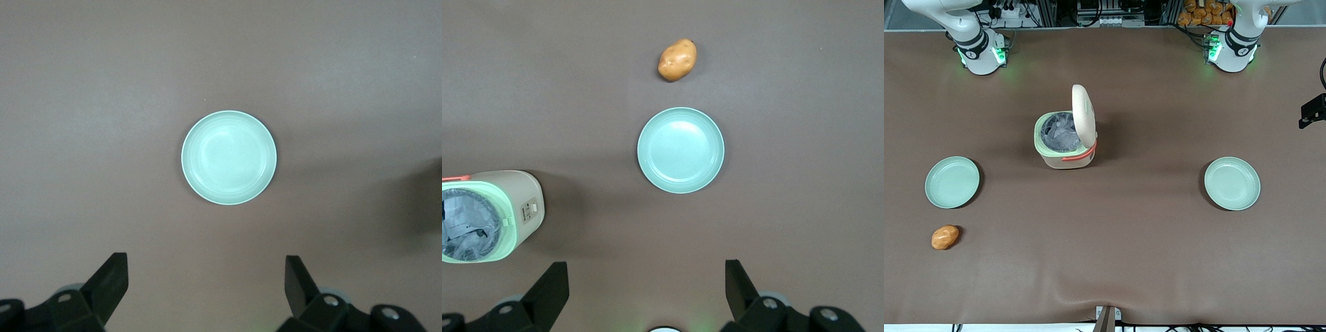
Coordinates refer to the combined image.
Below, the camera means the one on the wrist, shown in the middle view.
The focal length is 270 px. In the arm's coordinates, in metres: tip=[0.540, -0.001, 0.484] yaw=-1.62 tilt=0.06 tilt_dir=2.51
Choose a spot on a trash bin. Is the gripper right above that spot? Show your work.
Trash bin: at (491, 215)
Spot straight below the gripper: (669, 152)
Gap right in the picture: about -0.316 m
Gap up in the picture: about -0.085 m
Picture right, in the arm's axes = (cos(yaw), sin(yaw)) = (cos(-1.62), sin(-1.62)) = (-0.049, -0.999)
Picture up, in the arm's axes = (-sin(yaw), cos(yaw)) = (0.999, -0.049)
Move = gap right * picture right + gap up * picture up = -0.316 * (-0.049, -0.999) + (-0.085) * (0.999, -0.049) = (-0.069, 0.320) m
Goal = tip + move = (0.540, -0.001) + (-0.069, 0.320) = (0.471, 0.319) m
Distance to move = sqrt((-0.069)^2 + 0.320^2) = 0.327 m
Lined up (within 0.02 m)? 0.327 >= 0.02, so no
